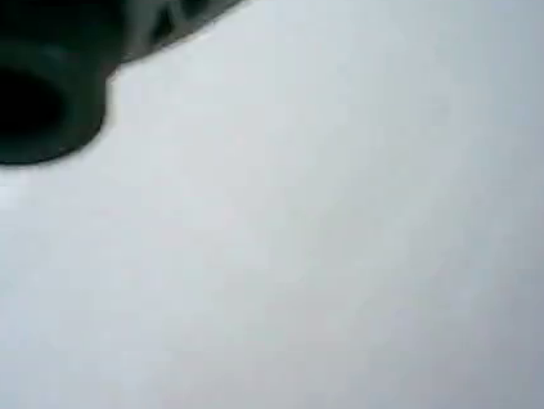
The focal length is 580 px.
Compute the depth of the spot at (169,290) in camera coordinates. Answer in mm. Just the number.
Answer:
267
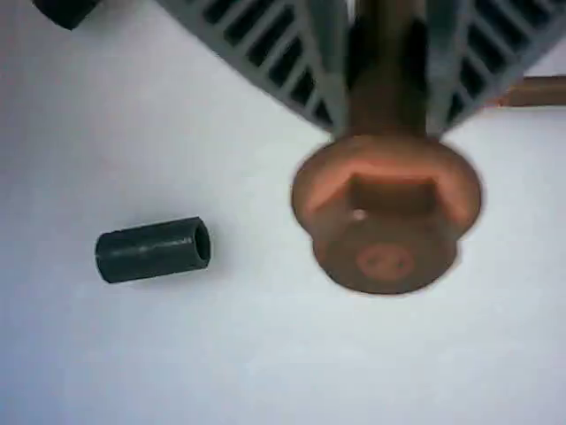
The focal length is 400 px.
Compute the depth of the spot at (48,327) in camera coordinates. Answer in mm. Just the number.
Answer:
277
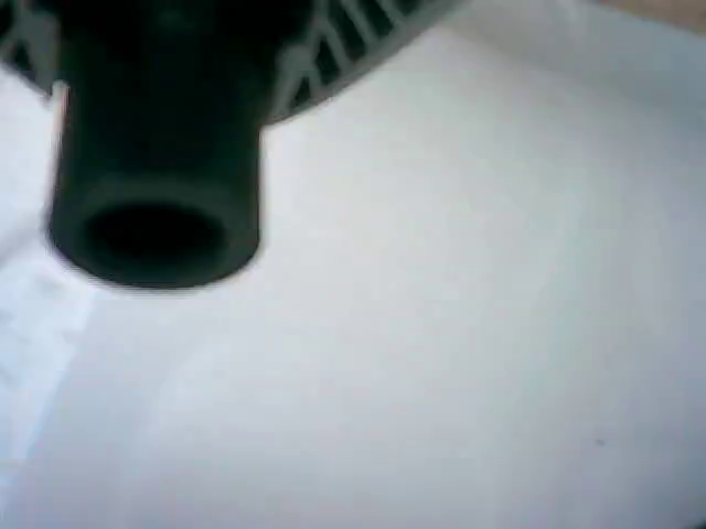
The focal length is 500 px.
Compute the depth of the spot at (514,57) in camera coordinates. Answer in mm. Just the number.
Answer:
173
